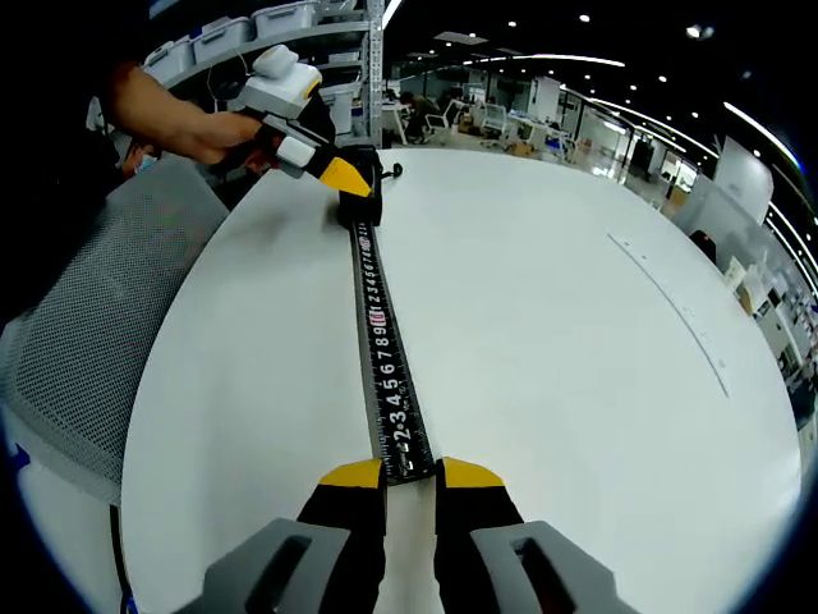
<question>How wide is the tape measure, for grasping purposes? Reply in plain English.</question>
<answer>It measures about 0.025 metres.</answer>
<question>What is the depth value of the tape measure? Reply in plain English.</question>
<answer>It's roughly 0.139 metres from the lens.</answer>
